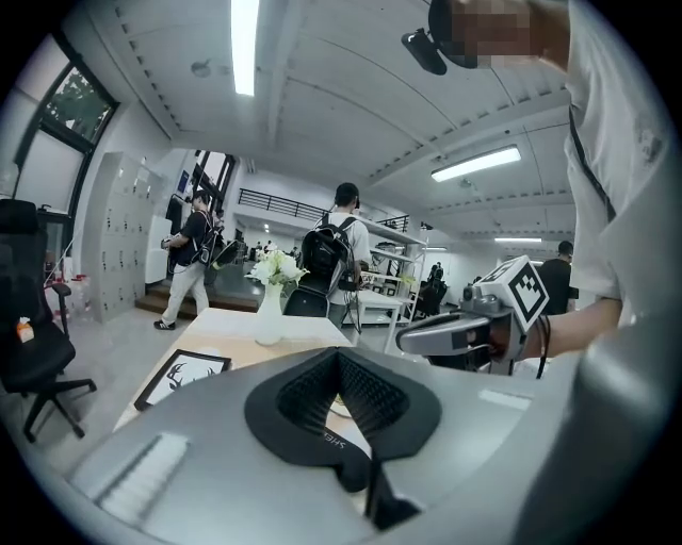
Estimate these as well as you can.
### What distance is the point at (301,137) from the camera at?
6.8 feet

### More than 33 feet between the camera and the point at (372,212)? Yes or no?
No

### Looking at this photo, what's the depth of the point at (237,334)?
1.6 feet

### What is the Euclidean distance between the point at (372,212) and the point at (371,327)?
10.9 feet

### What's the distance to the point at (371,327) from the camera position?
9.5 feet

